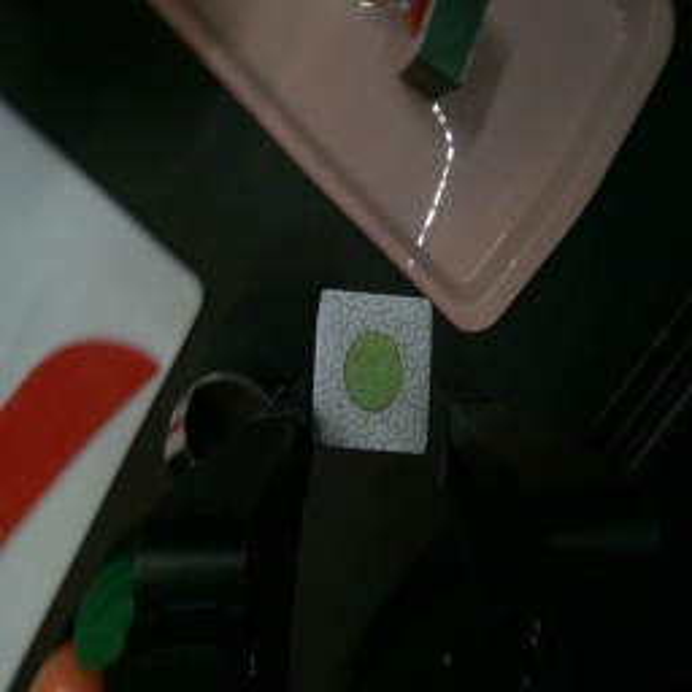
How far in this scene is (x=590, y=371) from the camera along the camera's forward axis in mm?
251

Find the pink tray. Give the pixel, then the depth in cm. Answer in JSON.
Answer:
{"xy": [539, 163], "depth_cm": 22.1}

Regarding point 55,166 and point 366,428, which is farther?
point 55,166

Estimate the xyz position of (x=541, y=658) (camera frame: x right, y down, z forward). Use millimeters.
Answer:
(35, 42, 75)

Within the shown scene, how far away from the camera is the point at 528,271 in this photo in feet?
0.732

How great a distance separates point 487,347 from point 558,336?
4.2 centimetres

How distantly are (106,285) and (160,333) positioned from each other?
0.106 ft

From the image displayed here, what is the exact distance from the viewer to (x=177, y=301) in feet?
0.731

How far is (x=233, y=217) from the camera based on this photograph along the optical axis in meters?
0.218

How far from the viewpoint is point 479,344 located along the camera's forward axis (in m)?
0.243

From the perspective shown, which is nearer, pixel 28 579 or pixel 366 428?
pixel 366 428

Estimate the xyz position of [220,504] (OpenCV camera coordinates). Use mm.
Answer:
(-24, 22, 77)

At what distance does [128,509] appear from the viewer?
252 mm

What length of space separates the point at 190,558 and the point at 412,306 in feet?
0.276

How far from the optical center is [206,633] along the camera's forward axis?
0.223ft

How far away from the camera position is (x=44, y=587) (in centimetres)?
26.1

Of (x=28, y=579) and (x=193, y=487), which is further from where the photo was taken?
(x=28, y=579)

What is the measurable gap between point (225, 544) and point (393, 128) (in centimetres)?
18.2
